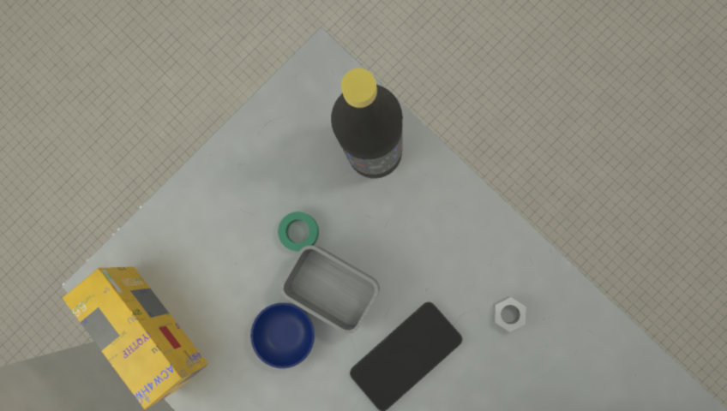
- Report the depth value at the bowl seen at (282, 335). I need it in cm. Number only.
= 76.6
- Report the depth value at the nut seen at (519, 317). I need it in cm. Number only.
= 73.7
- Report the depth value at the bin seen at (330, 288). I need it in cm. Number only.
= 76.9
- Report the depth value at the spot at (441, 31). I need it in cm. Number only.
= 162.7
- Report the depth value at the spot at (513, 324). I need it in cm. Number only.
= 73.2
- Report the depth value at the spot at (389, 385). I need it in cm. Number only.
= 74.7
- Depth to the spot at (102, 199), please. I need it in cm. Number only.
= 164.6
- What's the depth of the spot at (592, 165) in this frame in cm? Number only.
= 156.4
